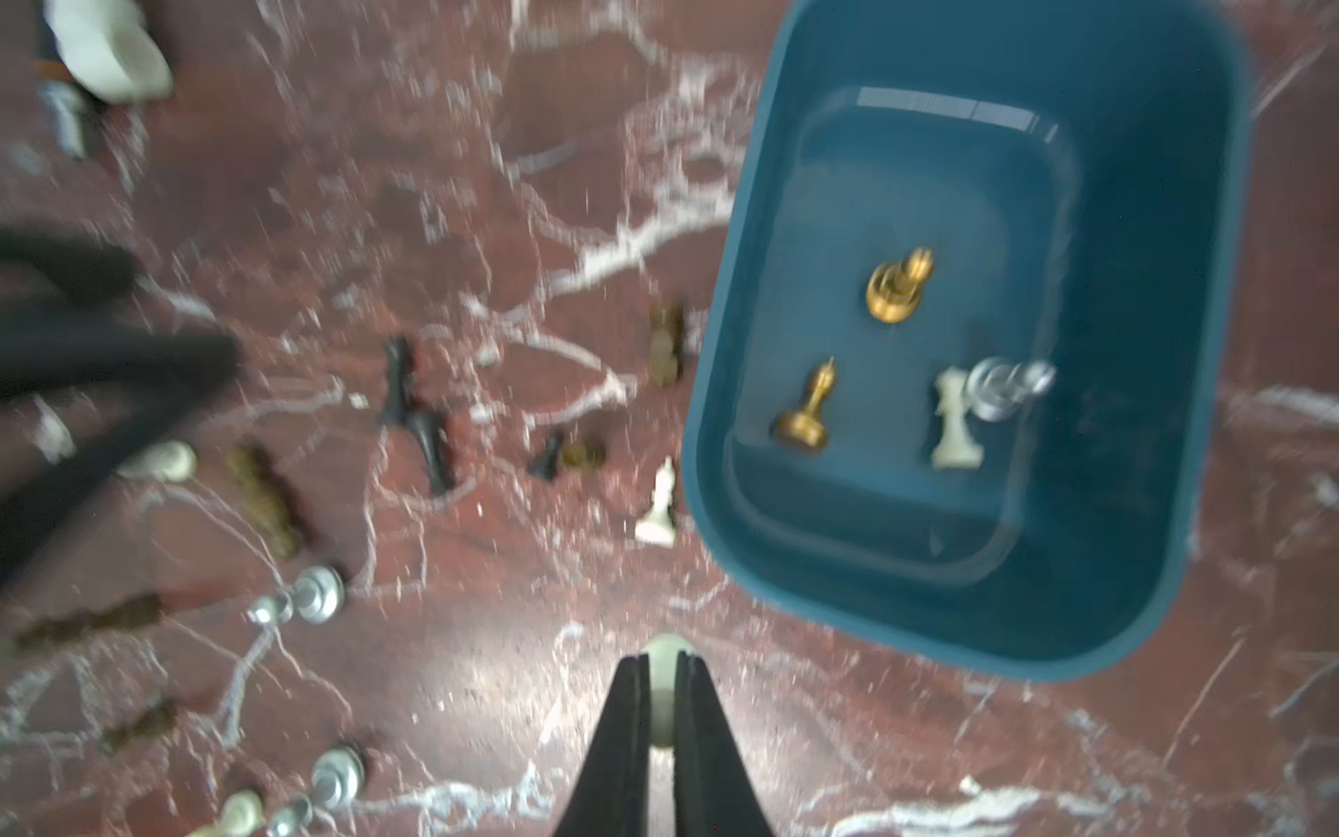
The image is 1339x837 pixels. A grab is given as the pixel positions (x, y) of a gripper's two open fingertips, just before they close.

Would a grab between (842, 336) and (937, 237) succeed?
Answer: Yes

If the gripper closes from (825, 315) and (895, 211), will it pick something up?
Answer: No

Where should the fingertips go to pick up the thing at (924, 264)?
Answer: [[856, 342], [937, 243]]

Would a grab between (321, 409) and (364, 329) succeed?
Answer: No

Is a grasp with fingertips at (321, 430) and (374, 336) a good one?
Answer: No

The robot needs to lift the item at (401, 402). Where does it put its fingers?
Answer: [[398, 464], [444, 381]]

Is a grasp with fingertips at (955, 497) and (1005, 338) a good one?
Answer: Yes

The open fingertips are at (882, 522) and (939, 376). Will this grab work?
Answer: No

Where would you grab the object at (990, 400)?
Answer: [[940, 488], [1006, 340]]

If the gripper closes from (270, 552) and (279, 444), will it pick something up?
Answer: No

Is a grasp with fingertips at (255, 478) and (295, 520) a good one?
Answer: No

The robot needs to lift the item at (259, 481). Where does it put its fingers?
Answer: [[240, 519], [310, 477]]

